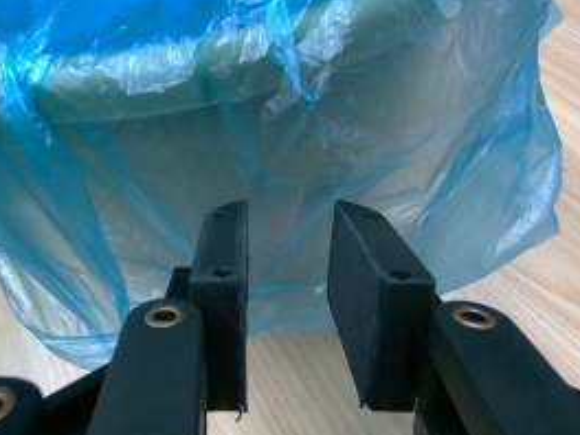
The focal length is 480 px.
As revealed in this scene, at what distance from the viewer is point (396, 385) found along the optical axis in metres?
0.082

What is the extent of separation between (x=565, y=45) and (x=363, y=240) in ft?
1.234

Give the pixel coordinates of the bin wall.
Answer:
[163,91]

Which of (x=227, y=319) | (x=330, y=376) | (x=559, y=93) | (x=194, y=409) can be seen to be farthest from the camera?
(x=559, y=93)

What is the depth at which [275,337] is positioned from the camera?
25.7 centimetres

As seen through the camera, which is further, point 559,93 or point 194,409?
point 559,93

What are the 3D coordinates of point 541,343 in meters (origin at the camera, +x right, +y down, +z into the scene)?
(0.127, 0.064, 0.254)

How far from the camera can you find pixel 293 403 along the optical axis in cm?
23.9

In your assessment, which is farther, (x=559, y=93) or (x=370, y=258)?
(x=559, y=93)

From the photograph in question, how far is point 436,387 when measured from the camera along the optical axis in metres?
0.075

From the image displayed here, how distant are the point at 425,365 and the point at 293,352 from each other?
183mm

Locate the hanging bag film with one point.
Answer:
(462, 124)

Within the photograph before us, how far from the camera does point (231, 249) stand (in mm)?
83

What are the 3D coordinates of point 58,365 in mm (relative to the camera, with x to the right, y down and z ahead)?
(-127, 82, 250)

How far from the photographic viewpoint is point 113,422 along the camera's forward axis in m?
0.050

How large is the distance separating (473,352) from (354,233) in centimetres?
3.3

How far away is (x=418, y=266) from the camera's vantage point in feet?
0.265

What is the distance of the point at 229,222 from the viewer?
9.3 cm

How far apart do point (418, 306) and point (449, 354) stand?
11 mm
